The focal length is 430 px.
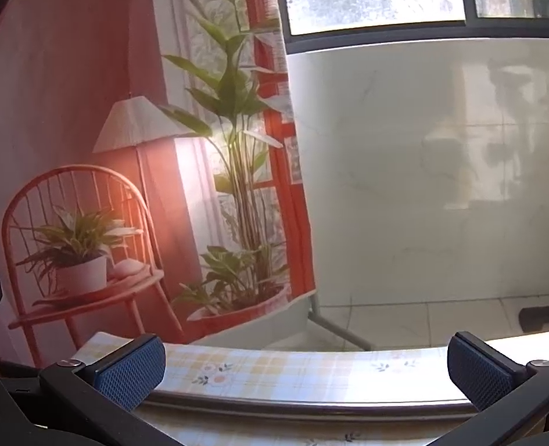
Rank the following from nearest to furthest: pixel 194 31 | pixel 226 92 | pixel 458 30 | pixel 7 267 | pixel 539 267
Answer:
pixel 7 267
pixel 194 31
pixel 226 92
pixel 458 30
pixel 539 267

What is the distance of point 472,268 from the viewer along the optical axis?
1.501 meters

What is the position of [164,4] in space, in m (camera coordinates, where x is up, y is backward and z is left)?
(0.573, -1.015, 0.299)

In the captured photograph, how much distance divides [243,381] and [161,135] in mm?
711

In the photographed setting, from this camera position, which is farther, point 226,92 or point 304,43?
point 304,43

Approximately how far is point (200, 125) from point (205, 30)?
0.266 metres

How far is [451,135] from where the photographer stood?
4.479ft

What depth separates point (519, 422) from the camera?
0.200 feet

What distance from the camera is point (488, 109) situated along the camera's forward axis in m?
1.301

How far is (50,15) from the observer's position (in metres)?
0.872

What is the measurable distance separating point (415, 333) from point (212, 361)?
3.227 ft

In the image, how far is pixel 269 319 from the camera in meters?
1.372

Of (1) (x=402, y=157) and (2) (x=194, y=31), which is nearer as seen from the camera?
(2) (x=194, y=31)

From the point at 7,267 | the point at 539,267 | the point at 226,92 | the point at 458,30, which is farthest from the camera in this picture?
the point at 539,267

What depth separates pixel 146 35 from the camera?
1011 mm

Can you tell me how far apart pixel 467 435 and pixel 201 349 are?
0.710m

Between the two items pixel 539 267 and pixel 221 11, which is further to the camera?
pixel 539 267

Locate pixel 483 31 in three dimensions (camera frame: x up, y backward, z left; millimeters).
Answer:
(670, -1267, -706)

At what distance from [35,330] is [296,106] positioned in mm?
1086

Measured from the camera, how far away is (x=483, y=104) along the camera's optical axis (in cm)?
130.0

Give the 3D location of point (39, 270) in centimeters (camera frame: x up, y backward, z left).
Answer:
(-11.8, -99.2, 60.4)

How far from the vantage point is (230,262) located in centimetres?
127.6

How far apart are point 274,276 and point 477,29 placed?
1.102 meters
